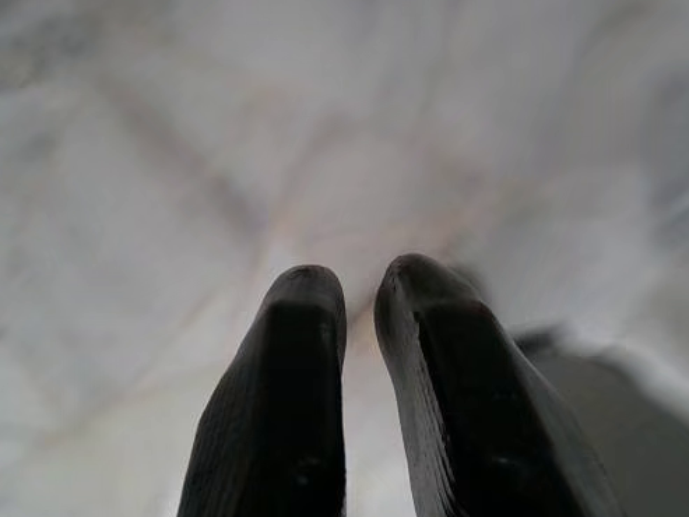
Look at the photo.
Would the point at x=253, y=13 be more than 40cm from the camera in this shot? Yep.
How far off is the point at x=27, y=37 from whoever took this picture, in centimeters? Just the number. 76.5
depth of the point at x=73, y=324
[centimeters] Just the number. 74.7
Depth to the point at x=95, y=112, please. [centimeters] Just the number. 75.2
Is the point at x=3, y=390 more than 100cm from where the picture was taken? Nope.
